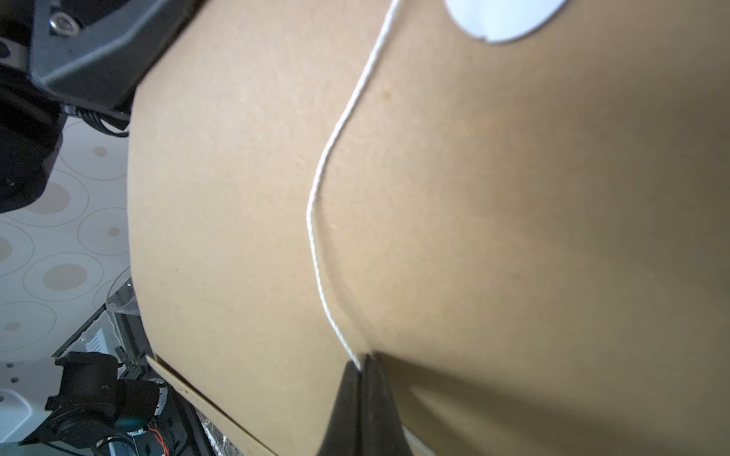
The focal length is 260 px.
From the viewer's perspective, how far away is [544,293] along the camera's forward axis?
0.064 m

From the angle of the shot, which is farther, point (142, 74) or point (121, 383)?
point (121, 383)

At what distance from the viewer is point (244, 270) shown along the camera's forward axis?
10.1cm

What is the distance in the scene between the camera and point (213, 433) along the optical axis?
1.216 feet

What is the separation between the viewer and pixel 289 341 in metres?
0.101

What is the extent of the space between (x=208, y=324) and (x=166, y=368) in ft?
0.262

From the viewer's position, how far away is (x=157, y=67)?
0.301 feet

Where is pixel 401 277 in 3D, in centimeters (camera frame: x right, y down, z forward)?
(1.1, 1.4, 7.3)

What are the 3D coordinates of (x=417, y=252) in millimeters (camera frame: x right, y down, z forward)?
(14, 6, 69)

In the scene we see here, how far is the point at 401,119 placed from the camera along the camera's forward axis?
6.0 centimetres

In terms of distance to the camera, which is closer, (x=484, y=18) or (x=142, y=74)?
(x=484, y=18)

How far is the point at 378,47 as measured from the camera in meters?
0.057

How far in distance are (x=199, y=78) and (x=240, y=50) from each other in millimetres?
21

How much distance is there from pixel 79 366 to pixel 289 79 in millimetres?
473

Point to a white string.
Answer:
(310, 219)

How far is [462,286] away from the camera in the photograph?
0.227 feet

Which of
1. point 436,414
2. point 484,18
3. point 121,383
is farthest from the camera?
point 121,383

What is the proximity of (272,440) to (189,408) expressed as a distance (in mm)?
374
